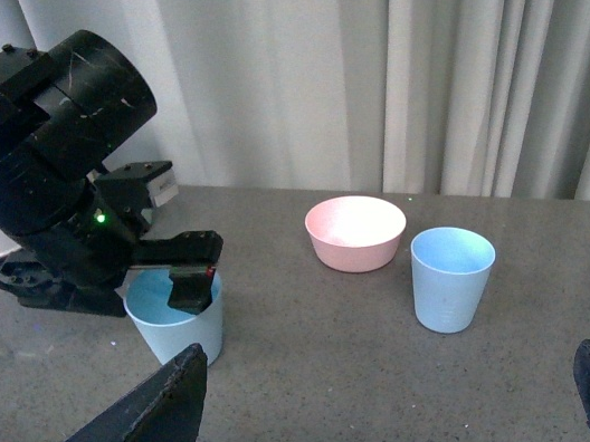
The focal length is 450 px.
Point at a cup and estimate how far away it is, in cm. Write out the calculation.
Position in the image: (453, 259)
Opposite edges: (453, 228), (453, 332)
Size in pixels = 332 - 228 = 104 px
Actual size ≈ 10.3 cm
Distance from the camera = focal length * actual size / size in pixels = 450 * 10.3 / 104 = 44.6 cm
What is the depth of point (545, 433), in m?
0.348
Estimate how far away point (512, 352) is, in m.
0.420
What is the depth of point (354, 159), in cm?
67.4
